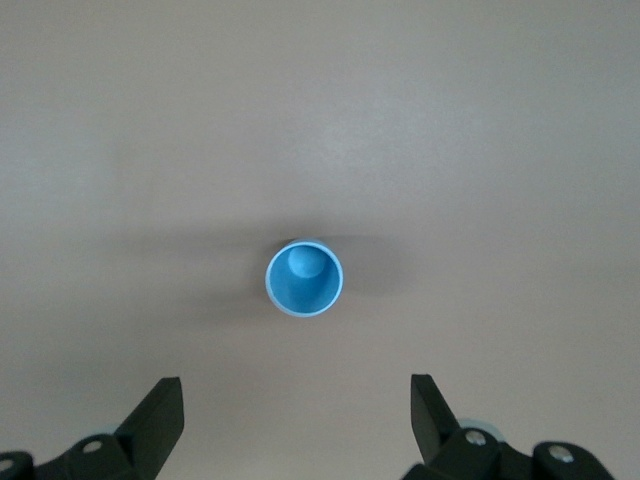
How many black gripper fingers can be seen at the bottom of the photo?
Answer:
Two
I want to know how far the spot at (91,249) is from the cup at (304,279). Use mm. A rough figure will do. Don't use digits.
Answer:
two hundred seventy-five millimetres
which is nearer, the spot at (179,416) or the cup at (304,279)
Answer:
the spot at (179,416)
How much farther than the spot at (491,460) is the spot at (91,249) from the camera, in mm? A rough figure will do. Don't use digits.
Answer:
three hundred ninety-six millimetres
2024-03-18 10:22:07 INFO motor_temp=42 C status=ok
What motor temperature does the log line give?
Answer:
42 C
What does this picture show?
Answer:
A blue cup sits on a plain pale grey surface, seen from above, with two black gripper fingers at the bottom edge.
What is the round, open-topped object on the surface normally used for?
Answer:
Holding drinks
